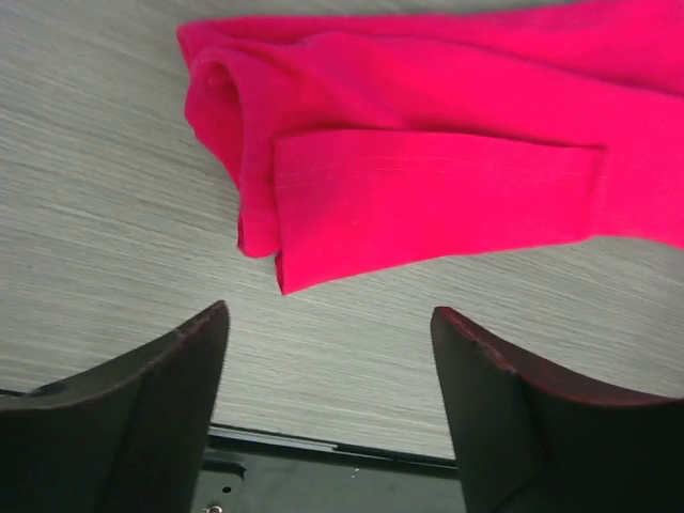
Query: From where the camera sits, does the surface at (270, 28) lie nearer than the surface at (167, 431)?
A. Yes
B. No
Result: B
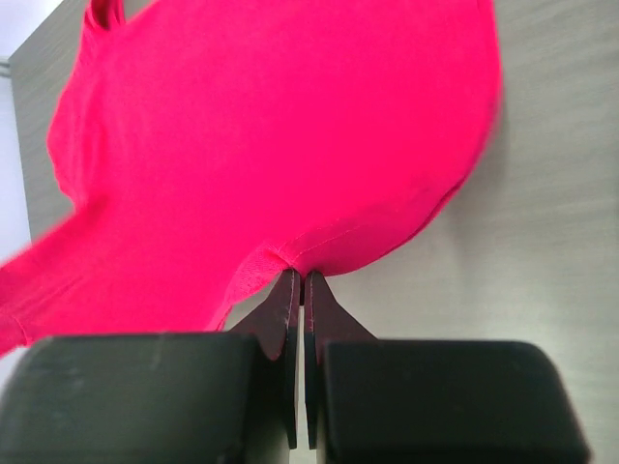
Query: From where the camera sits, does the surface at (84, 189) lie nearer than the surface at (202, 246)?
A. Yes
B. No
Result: B
